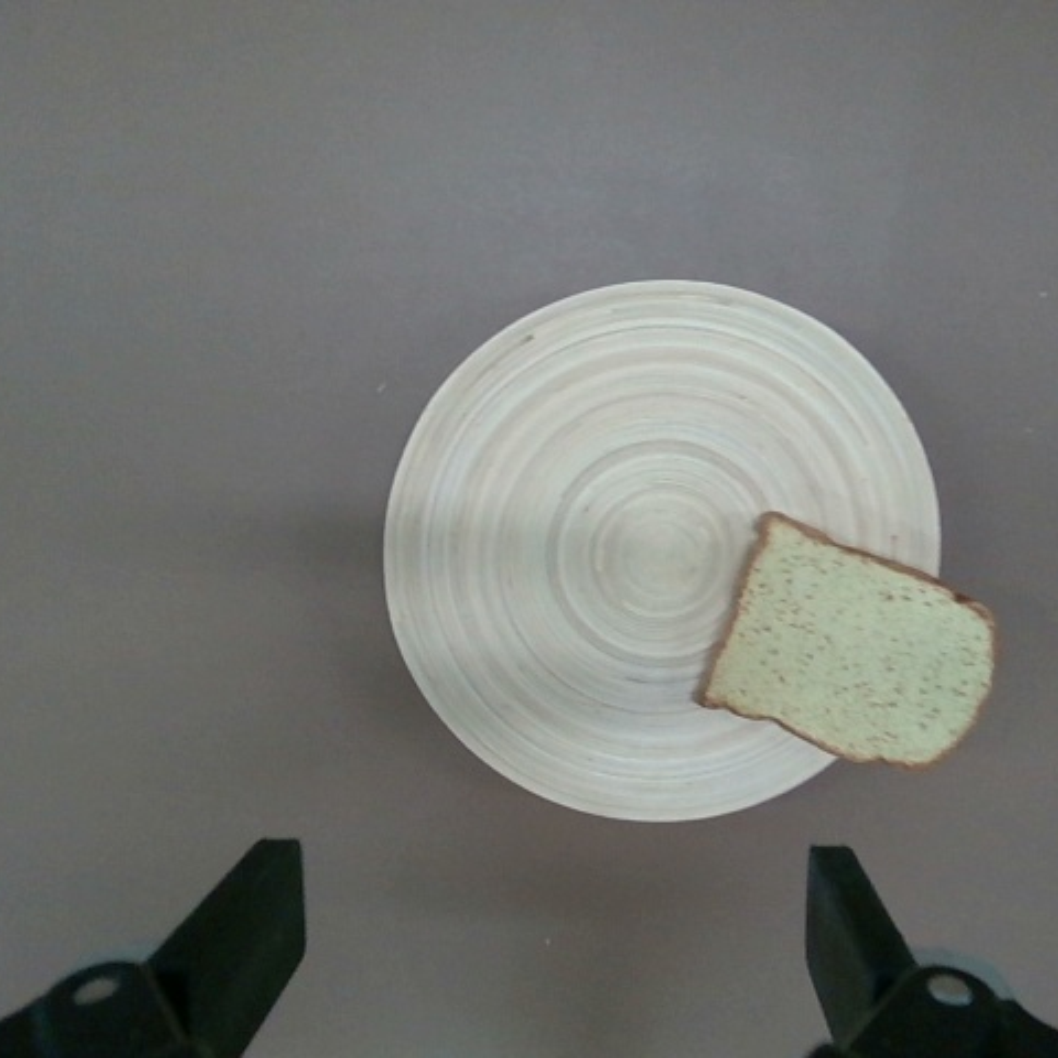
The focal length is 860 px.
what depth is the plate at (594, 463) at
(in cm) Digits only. 47.8
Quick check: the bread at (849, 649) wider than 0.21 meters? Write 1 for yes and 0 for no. 0
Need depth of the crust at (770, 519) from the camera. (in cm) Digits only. 47.4
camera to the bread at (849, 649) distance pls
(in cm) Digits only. 46.6
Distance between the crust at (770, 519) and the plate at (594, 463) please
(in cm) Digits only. 10.3
